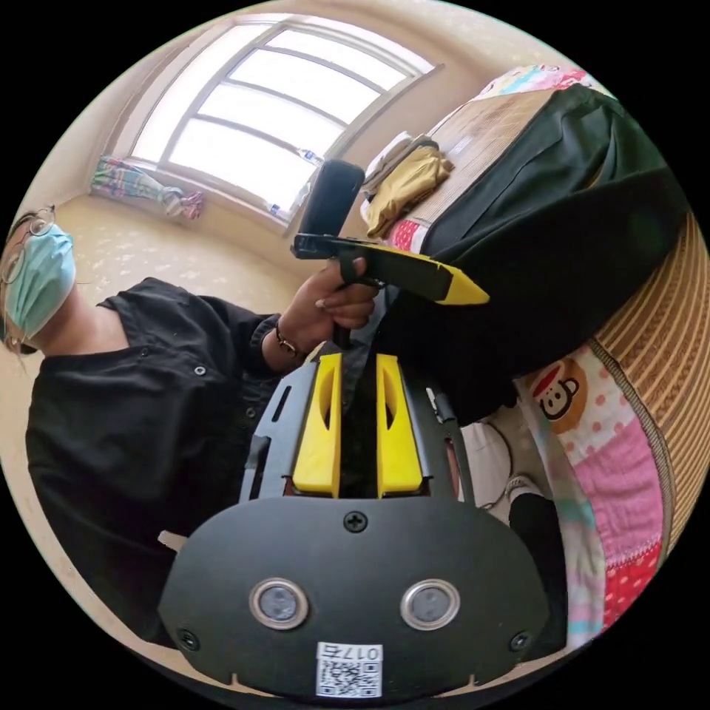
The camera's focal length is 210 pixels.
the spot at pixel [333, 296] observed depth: 19.4 cm
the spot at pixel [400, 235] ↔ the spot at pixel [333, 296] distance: 43.1 cm
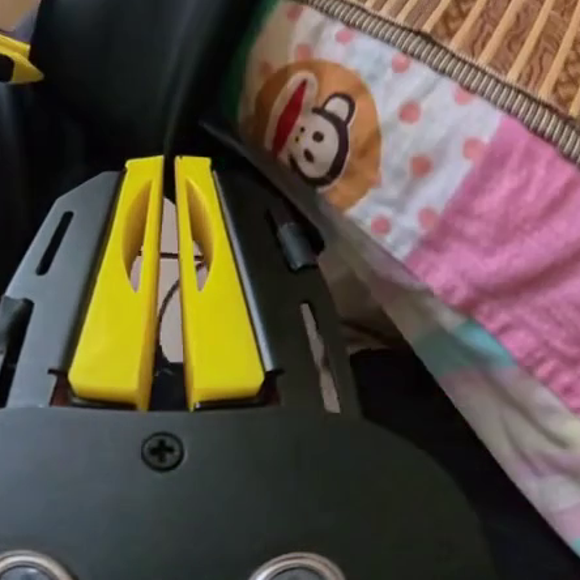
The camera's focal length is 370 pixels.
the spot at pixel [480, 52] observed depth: 11.8 cm
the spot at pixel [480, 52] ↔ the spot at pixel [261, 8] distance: 10.5 cm
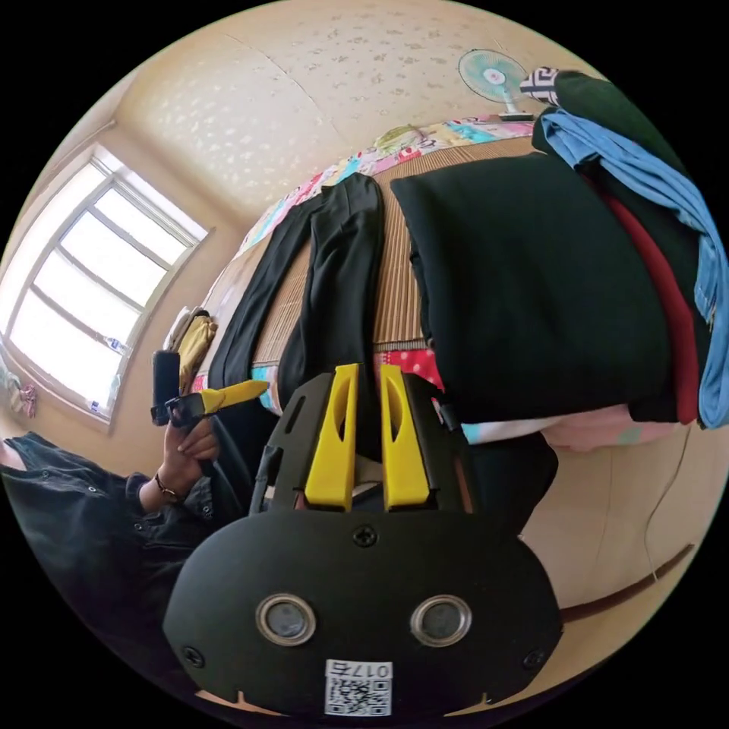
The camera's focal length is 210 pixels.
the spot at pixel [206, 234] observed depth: 134.5 cm
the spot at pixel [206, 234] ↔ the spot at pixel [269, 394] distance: 202.2 cm
